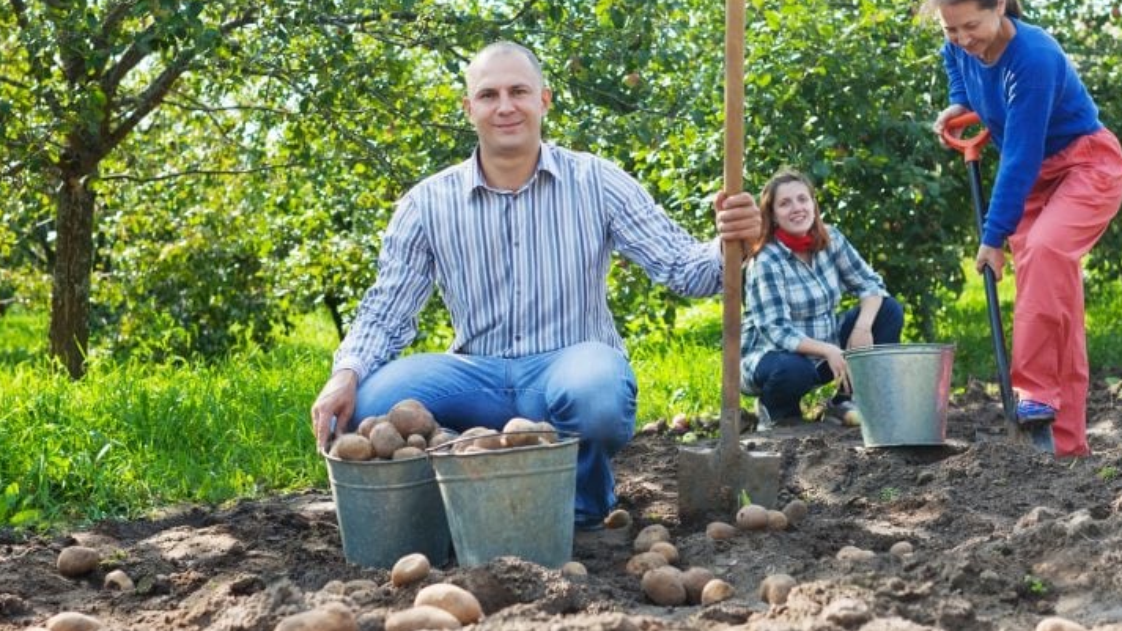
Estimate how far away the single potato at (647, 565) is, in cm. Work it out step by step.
Endpoints: (625, 571), (664, 556)
Real size ~ 9.6 cm
Apparent size = sqrt((664 - 625)**2 + (571 - 556)**2) = 42 px
Focal length ~ 1460 px
Distance from the camera = focal length * real size / apparent size = 1460 * 9.6 / 42 = 333.7 cm
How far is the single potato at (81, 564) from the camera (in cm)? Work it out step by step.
Endpoints: (55, 562), (100, 562)
Real size ~ 11.5 cm
Apparent size = 100 - 55 = 45 px
Distance from the camera = focal length * real size / apparent size = 1460 * 11.5 / 45 = 373.1 cm
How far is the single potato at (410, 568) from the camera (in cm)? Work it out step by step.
Endpoints: (389, 579), (429, 561)
Real size ~ 9.2 cm
Apparent size = sqrt((429 - 389)**2 + (579 - 561)**2) = 44 px
Distance from the camera = focal length * real size / apparent size = 1460 * 9.2 / 44 = 305.3 cm
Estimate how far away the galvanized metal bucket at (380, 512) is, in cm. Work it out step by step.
Endpoints: (335, 512), (445, 512)
Real size ~ 26.3 cm
Apparent size = 445 - 335 = 110 px
Distance from the camera = focal length * real size / apparent size = 1460 * 26.3 / 110 = 349.1 cm
